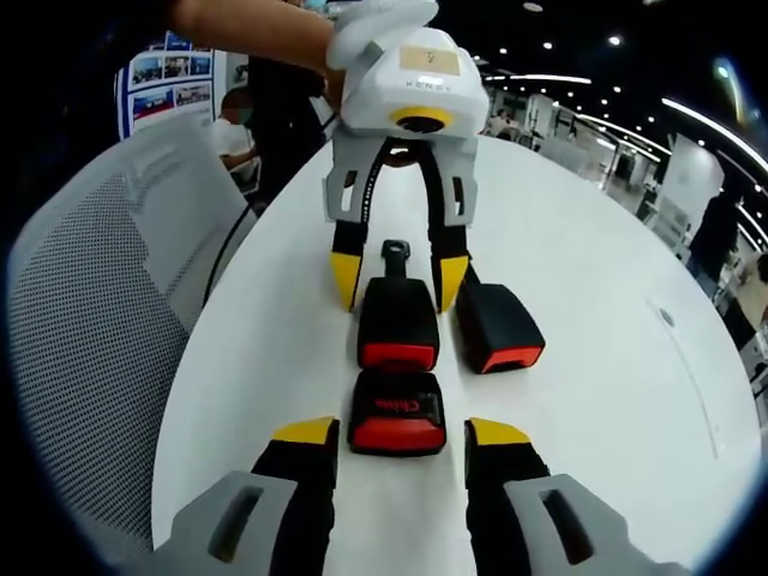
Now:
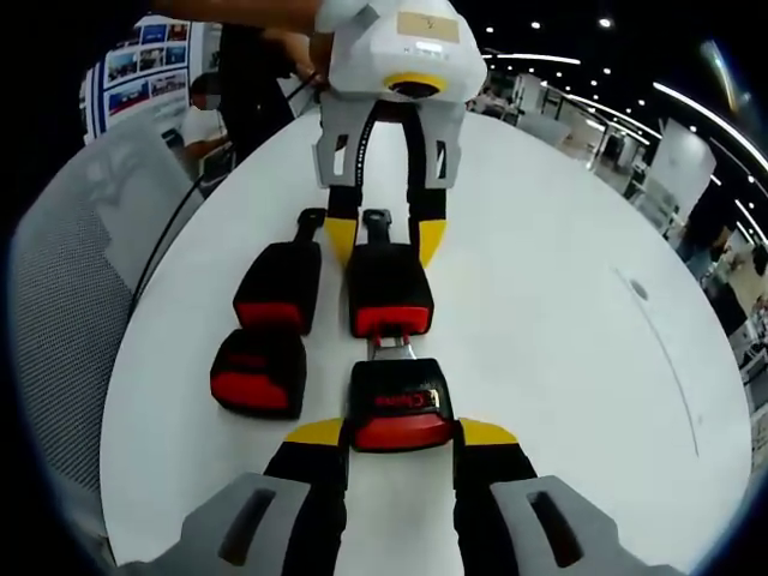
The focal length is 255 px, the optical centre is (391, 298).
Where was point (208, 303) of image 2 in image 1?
[296, 338]
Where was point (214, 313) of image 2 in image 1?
[308, 351]
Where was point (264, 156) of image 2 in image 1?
[313, 177]
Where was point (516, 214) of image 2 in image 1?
[566, 250]
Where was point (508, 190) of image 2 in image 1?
[554, 225]
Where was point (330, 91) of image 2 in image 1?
moved
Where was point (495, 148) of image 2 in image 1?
[529, 178]
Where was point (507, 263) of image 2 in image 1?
[571, 299]
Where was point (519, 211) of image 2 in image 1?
[568, 247]
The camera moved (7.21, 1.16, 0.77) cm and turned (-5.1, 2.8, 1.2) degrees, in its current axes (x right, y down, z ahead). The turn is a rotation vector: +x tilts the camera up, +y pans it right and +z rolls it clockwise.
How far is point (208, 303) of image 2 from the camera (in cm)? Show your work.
Same point in image 1: (296, 338)
Lens distortion: too large to triangulate
Depth by eye ≈ 17.1 cm
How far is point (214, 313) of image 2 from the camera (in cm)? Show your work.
Same point in image 1: (308, 351)
Lens distortion: too large to triangulate
Depth by eye ≈ 16.6 cm
